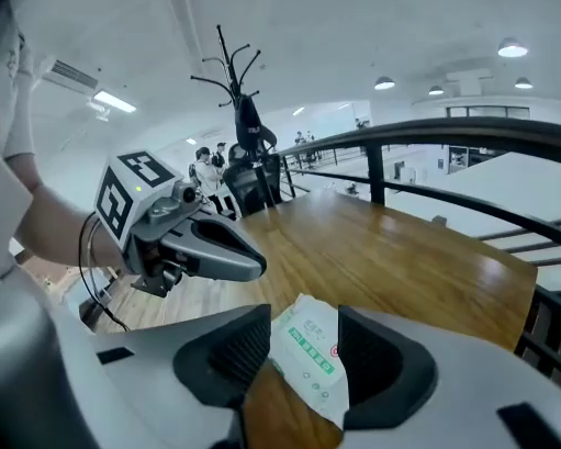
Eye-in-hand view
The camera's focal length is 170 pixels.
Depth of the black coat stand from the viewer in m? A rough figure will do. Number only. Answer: 0.7
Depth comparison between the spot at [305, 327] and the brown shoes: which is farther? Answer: Brown shoes not found.
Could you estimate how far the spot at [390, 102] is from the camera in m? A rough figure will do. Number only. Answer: 4.0
